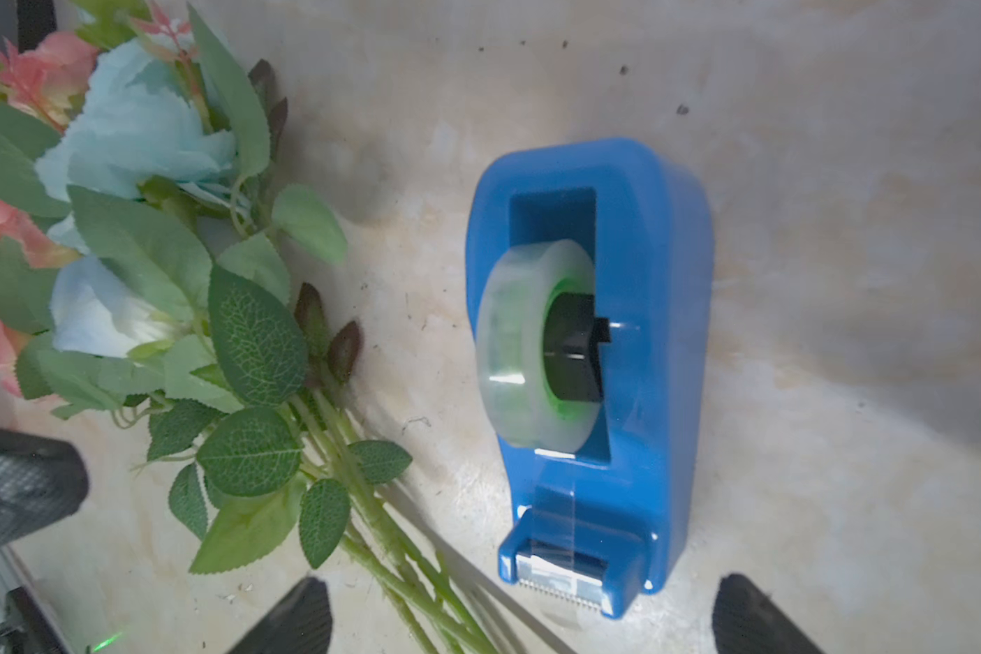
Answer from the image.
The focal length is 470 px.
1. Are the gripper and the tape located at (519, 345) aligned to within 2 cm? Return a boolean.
False
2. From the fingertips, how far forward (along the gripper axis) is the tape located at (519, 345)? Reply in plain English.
For the fingertips to be even with the tape located at (519, 345), the arm must advance 0.021 m.
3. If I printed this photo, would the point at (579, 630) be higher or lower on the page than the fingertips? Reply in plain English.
In the photo, the point at (579, 630) appears lower than the fingertips.
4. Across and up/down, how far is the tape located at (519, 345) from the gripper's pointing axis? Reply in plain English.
The sideways and vertical offset from the gripper's axis to the tape located at (519, 345) is 0.002 m to the left and 0.037 m up.
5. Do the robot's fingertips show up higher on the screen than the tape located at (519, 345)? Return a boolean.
False.
